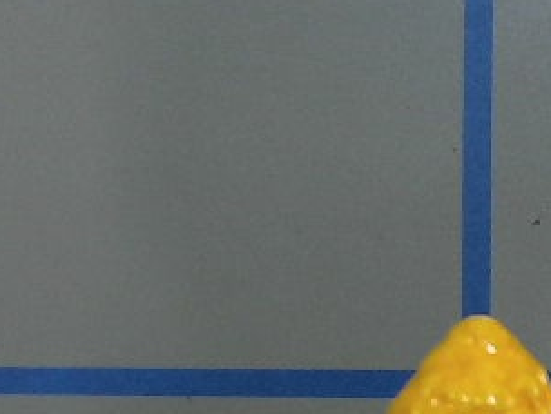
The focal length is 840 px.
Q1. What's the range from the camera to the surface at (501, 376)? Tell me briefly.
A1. I'd estimate 14.2 centimetres.

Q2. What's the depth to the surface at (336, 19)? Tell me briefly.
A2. Roughly 30.5 centimetres.

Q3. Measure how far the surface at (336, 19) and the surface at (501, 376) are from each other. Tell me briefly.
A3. 19.0 centimetres or so.

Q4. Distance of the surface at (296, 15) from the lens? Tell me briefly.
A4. Roughly 30.8 centimetres.

